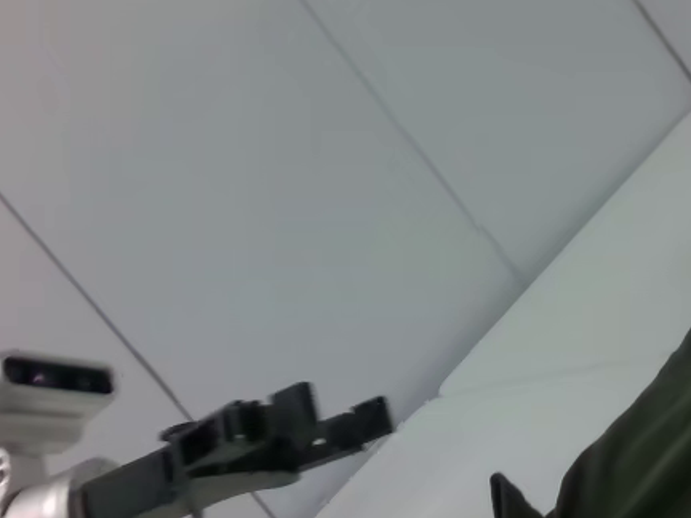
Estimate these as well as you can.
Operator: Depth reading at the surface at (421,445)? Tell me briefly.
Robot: 91.7 cm or so.
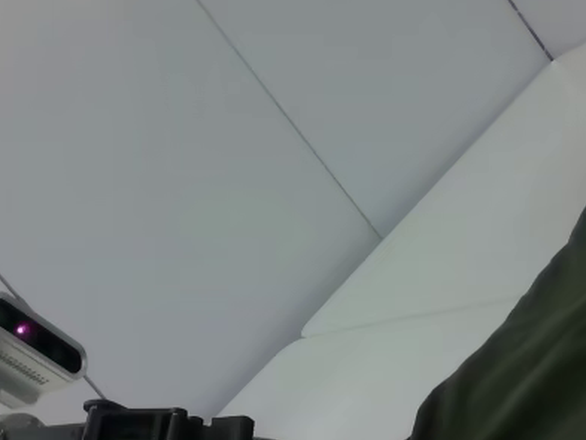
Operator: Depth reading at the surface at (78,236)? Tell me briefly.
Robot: 98.2 cm or so.
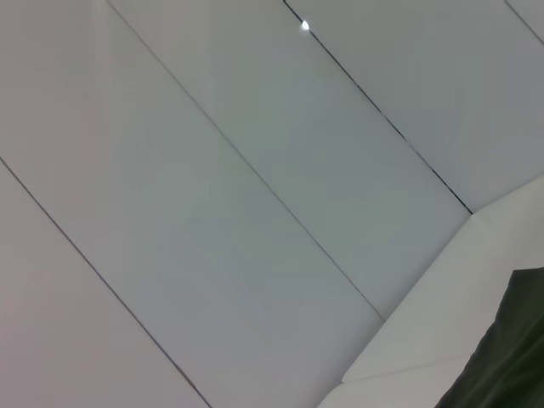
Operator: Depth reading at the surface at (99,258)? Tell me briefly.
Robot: 97.0 cm or so.
